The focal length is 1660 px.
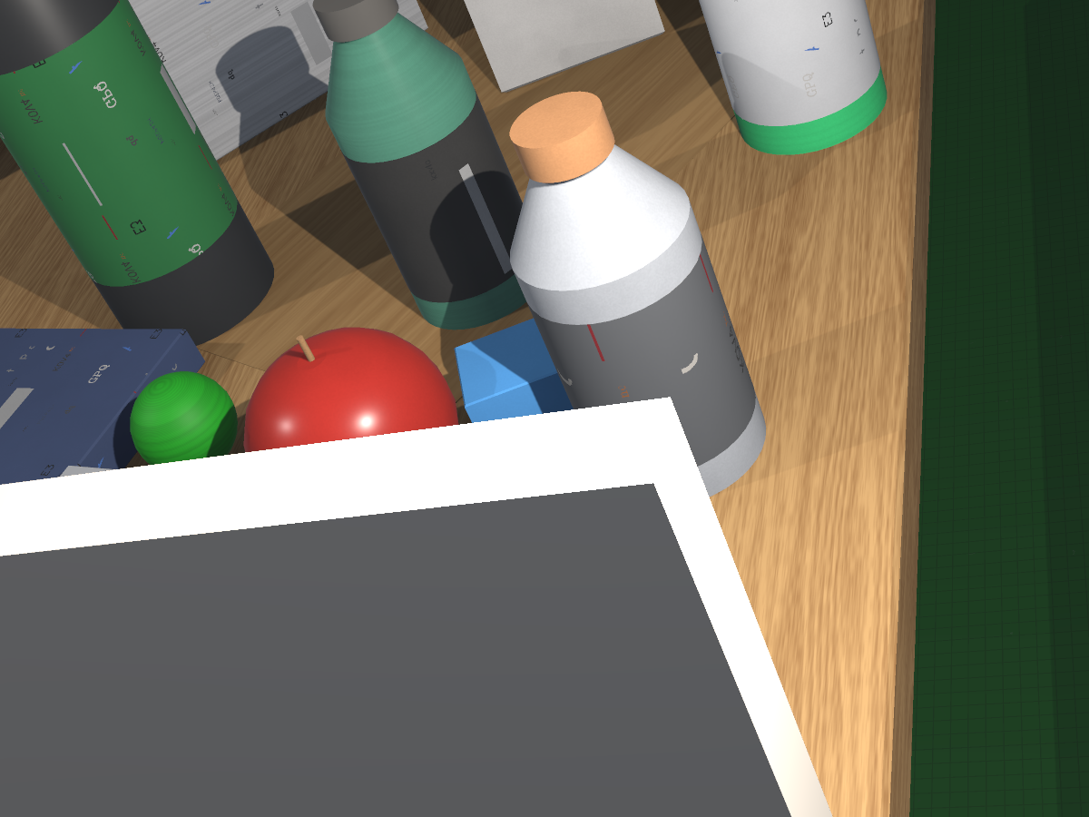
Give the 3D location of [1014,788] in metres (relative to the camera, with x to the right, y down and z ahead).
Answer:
(0.422, 0.341, 1.488)

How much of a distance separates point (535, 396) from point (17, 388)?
27.6 cm

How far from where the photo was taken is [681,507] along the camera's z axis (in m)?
0.271

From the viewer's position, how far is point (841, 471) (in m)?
0.557

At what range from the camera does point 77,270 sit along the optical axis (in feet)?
2.799

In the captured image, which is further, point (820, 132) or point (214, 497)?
point (820, 132)

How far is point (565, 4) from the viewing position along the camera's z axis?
2.662 feet

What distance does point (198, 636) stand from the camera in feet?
1.017

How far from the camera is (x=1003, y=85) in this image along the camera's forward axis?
2.319 m

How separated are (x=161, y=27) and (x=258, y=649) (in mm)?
606

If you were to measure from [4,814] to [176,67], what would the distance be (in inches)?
22.14

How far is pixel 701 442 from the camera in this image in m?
0.555

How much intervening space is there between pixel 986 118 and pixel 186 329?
1.745 m

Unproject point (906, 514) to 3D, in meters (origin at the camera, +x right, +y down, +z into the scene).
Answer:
(0.119, 0.035, 0.543)

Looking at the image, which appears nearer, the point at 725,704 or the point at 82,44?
the point at 725,704

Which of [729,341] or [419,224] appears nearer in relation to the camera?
[729,341]

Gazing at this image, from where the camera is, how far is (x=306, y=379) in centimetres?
57.6

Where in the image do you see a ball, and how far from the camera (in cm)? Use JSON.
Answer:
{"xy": [183, 418], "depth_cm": 65.3}
